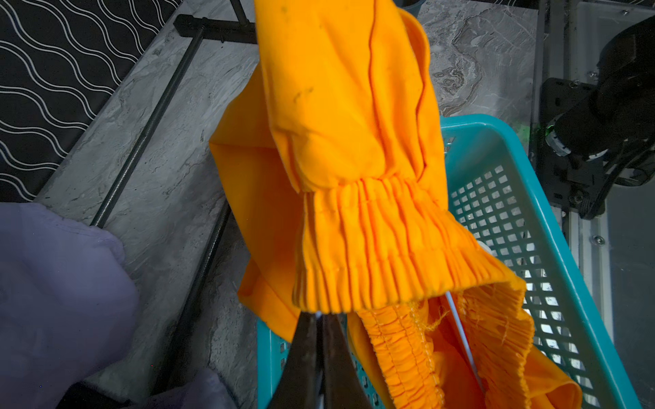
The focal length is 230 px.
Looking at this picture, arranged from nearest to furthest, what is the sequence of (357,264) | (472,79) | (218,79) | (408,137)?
1. (357,264)
2. (408,137)
3. (472,79)
4. (218,79)

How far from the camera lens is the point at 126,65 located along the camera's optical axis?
1.540 feet

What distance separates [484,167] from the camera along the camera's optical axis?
9.36 inches

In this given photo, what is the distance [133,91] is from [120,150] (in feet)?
0.393

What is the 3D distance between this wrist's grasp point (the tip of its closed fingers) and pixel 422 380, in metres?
0.129

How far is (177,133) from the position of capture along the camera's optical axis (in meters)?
0.389

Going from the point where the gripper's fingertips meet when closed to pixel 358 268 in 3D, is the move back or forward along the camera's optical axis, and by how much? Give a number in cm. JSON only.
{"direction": "back", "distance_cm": 1.8}

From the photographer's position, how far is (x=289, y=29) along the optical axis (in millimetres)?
83

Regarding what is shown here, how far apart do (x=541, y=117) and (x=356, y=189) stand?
0.421 meters

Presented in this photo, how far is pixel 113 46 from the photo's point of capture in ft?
1.459

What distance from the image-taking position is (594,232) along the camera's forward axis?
289 mm

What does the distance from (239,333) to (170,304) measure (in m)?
0.101

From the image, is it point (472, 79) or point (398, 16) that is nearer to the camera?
point (398, 16)

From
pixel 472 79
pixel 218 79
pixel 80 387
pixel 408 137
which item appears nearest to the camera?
pixel 408 137

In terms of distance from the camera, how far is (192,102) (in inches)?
16.11

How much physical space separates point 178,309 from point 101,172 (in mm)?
259

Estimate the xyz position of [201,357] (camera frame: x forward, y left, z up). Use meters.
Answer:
(0.275, 0.147, -0.183)

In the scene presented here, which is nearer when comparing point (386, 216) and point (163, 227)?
point (386, 216)

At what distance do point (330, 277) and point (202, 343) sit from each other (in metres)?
0.291

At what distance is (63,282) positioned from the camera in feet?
1.016

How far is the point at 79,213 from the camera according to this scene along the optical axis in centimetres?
35.2

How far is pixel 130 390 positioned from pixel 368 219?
1.211ft

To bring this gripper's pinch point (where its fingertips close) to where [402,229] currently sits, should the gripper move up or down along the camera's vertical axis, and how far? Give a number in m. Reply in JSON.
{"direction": "up", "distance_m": 0.039}

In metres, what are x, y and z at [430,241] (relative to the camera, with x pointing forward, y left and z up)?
(0.083, -0.039, -0.016)

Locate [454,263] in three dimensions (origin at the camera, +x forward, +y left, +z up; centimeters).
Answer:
(8.4, -4.8, -2.4)

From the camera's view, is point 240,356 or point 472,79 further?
point 472,79

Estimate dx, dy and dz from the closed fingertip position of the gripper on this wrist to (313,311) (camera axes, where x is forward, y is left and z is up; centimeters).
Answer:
(-2.3, 0.3, 1.6)
